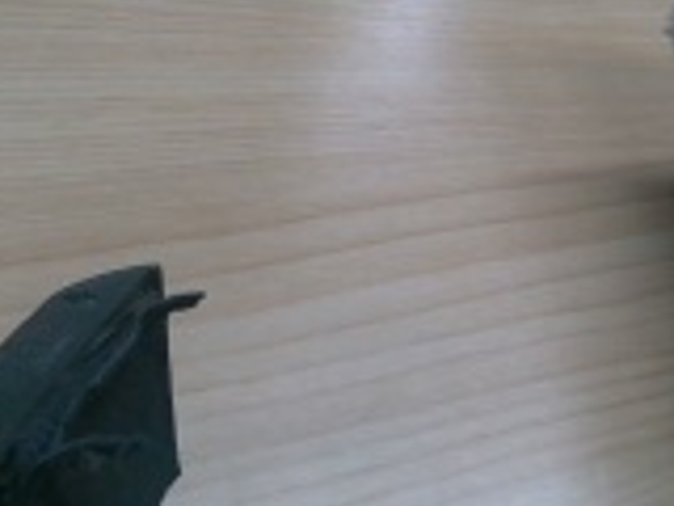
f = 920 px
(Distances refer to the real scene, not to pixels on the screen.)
### Estimate the distance that separates the spot at pixel (604, 381) and the spot at pixel (301, 368). Write numbers in words.
seventy-three millimetres

### Give me the range from the camera to the spot at pixel (448, 183). Write numbers in words.
two hundred thirty-nine millimetres

### How far from the camera would you say the spot at pixel (452, 23) is? Write numbers in words.
two hundred seventy-nine millimetres

### the spot at pixel (431, 132) vs the spot at pixel (301, 368), which is further away
the spot at pixel (431, 132)

### I'm wondering how far the spot at pixel (153, 238) is from the spot at pixel (448, 183). Write numbers in words.
seventy-eight millimetres

### The spot at pixel (604, 381): more than 500 millimetres from the lens or not? True or false?
false

### So how far away from us is the spot at pixel (583, 478) in this picture? Write numbers in words.
one hundred ninety-five millimetres

